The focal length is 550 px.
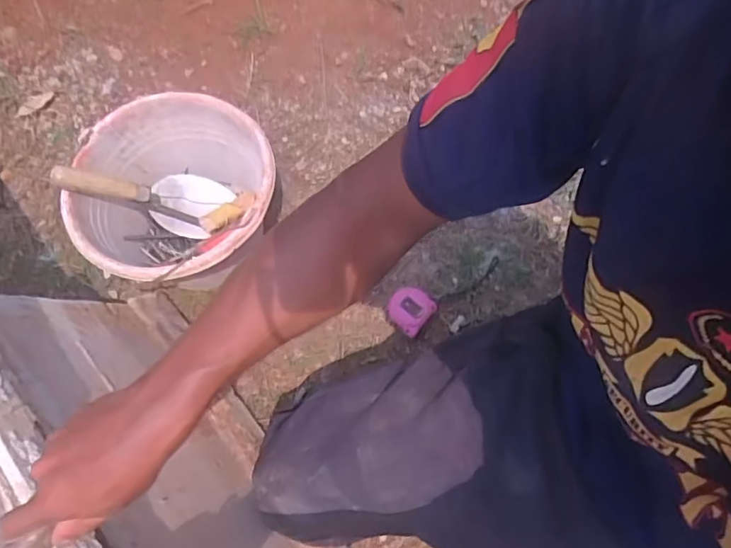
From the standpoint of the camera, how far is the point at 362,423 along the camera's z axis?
1.836 feet

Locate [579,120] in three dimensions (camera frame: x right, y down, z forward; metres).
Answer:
(0.107, -0.077, 0.275)

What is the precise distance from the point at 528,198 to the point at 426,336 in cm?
51.8

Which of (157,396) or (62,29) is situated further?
(62,29)

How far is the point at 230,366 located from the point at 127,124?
0.560m

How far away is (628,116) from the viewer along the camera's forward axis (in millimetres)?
251

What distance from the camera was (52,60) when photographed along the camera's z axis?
105.7 cm

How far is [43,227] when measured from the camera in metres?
0.938

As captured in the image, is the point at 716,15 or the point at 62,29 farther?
the point at 62,29

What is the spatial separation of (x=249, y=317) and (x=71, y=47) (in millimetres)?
945

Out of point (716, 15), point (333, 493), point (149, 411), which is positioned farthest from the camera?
point (333, 493)

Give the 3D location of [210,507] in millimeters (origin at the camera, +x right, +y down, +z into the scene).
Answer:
(-178, 267, 631)

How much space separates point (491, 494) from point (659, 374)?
25.6 cm

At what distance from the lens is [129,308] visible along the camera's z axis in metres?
0.809

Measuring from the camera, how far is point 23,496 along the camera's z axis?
43.9 cm

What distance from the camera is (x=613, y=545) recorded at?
0.438m

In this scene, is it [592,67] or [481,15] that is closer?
[592,67]

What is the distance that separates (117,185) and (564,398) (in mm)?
632

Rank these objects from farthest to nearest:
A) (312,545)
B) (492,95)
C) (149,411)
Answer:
(312,545)
(149,411)
(492,95)

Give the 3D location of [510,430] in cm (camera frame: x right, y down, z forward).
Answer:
(13.1, 14.1, 49.8)

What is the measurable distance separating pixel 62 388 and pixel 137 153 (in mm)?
402

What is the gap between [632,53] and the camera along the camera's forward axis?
0.777ft

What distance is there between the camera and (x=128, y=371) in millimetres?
686
